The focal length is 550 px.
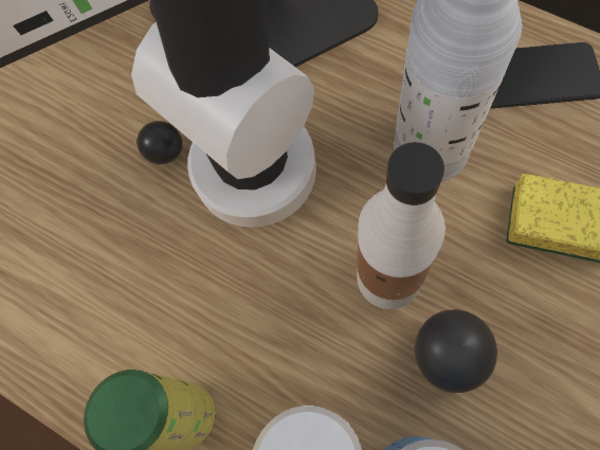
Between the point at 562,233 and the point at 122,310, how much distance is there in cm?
40.3

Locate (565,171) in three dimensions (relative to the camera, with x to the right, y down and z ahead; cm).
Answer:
(26.3, -5.3, 52.0)

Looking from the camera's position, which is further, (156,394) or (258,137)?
(258,137)

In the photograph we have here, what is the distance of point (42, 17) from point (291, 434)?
1.327 feet

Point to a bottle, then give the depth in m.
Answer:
(401, 228), 0.329 m

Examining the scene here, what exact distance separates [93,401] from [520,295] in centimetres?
35.6

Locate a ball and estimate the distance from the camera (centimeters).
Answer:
(159, 142), 52.6 centimeters

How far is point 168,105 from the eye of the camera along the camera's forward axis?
1.292ft

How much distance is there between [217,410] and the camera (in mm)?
476

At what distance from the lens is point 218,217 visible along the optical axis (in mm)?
532

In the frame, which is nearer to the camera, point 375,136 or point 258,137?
point 258,137

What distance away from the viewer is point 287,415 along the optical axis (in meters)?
0.365

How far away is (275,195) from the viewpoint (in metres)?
0.501

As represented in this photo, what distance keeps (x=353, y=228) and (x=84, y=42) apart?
0.370 m

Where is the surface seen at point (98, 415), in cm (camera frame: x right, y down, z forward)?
(-12.4, 11.8, 35.3)

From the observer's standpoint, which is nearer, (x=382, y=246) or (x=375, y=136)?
(x=382, y=246)

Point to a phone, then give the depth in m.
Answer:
(550, 76), 0.548 m

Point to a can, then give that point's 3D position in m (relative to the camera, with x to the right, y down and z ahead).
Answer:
(146, 415), at (-0.095, 0.118, 0.350)

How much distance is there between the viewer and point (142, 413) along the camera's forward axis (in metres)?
0.350

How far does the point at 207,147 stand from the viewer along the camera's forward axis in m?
0.392

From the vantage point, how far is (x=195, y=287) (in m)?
0.515
